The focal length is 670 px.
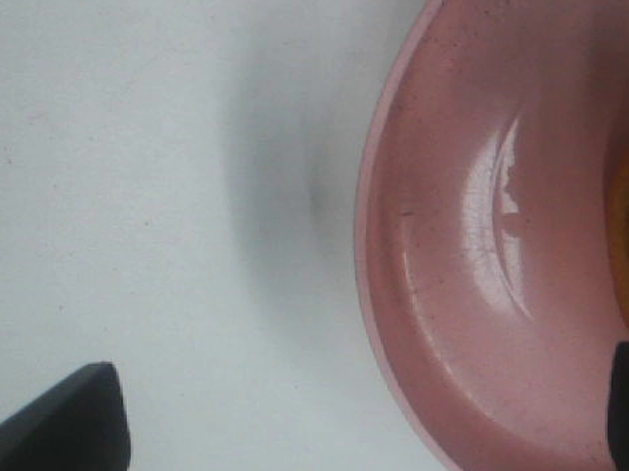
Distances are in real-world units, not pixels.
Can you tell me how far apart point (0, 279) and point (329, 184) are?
99 millimetres

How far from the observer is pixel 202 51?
18.7 centimetres

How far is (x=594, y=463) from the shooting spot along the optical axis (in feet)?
0.687

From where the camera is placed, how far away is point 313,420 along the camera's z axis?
21.8 cm

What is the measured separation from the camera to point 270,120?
193mm

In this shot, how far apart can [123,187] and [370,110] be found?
7.5 centimetres

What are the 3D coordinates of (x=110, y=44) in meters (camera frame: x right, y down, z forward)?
(-0.055, -0.052, 0.186)

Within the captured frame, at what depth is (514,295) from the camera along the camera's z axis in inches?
7.95

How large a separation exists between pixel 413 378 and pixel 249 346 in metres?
0.052

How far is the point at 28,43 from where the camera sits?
7.27 inches

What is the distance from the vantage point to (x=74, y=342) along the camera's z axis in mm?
207

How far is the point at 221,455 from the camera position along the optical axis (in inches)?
8.65

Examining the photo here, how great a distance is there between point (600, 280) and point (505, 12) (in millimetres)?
86

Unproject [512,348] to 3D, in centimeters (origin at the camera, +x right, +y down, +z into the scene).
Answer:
(6.1, 3.5, 20.5)

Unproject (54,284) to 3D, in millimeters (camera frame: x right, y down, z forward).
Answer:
(-76, 14, 203)

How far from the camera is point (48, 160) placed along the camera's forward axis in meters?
0.193

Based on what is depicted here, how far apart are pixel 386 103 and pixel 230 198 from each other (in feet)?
0.176

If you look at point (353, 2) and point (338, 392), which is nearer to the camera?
point (353, 2)

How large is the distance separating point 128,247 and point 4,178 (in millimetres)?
38
